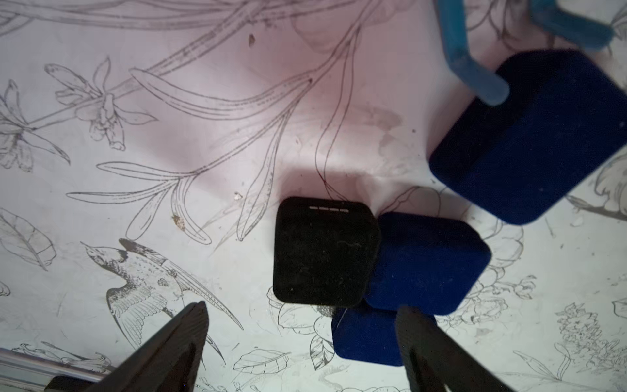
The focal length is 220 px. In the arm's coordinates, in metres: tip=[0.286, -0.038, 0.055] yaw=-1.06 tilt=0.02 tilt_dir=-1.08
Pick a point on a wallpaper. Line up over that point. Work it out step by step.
Wallpaper: pixel (179, 112)
Where the gripper would land: (302, 268)
Error right in the image ~ -0.058 m
Error up in the image ~ 0.072 m
Image right, in the arm's axes = (cos(yaw), sin(yaw)) = (cos(-1.06), sin(-1.06)) = (0.489, -0.872)
Image up, in the arm's axes = (-sin(yaw), cos(yaw)) = (0.872, 0.489)
Move = error right * image right + error up * image up = -0.058 * (0.489, -0.872) + 0.072 * (0.872, 0.489) = (0.034, 0.086) m
Target = tip + move = (0.286, -0.038) + (0.034, 0.086) = (0.320, 0.048) m
Length of the move = sqrt(0.034**2 + 0.086**2) = 0.092 m
Lined up to begin with (within 0.02 m)? 0.092 >= 0.02, so no
